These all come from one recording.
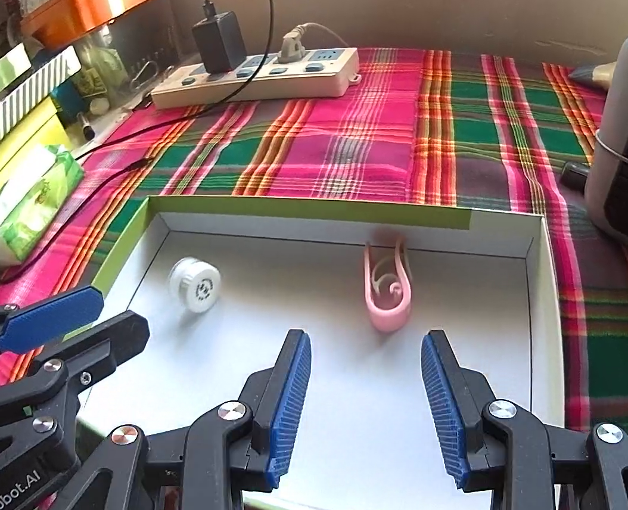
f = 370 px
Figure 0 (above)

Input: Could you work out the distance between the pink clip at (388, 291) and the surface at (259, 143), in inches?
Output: 7.4 in
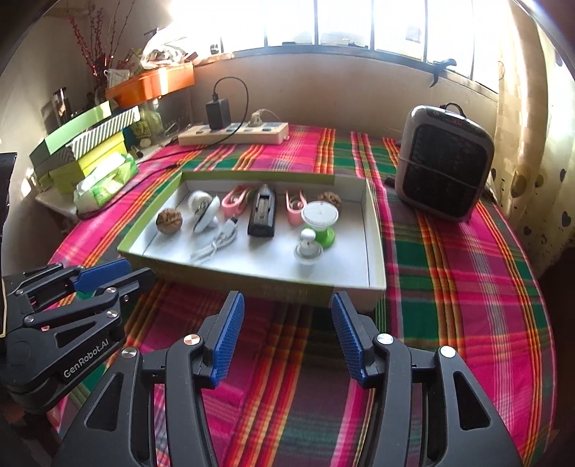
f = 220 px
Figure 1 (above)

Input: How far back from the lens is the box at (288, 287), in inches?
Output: 6.0 in
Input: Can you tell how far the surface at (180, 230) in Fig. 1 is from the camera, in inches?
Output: 9.3 in
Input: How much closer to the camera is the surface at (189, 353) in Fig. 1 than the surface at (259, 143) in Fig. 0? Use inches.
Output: 9.1 in
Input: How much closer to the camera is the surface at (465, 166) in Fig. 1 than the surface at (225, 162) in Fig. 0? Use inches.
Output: 4.8 in
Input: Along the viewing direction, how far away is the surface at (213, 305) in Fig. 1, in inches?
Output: 6.8 in
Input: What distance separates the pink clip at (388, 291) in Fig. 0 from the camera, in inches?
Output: 6.8 in
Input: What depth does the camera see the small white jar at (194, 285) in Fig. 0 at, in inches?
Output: 7.5 in
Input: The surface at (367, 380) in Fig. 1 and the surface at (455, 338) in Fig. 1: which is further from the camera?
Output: the surface at (455, 338) in Fig. 1
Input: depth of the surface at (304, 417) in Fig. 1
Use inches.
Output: 4.4 in
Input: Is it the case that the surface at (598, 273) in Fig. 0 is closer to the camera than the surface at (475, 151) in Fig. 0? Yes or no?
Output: yes
